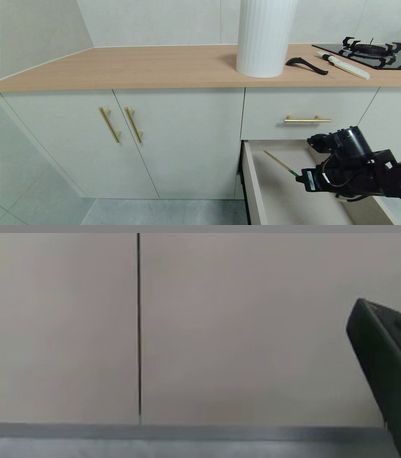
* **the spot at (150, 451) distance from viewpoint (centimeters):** 88
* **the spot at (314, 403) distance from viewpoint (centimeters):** 78
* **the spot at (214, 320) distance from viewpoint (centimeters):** 64
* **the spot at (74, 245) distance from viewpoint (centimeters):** 54
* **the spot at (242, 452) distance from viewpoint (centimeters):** 90
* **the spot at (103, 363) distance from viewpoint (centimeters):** 68
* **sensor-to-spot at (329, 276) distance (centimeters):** 61
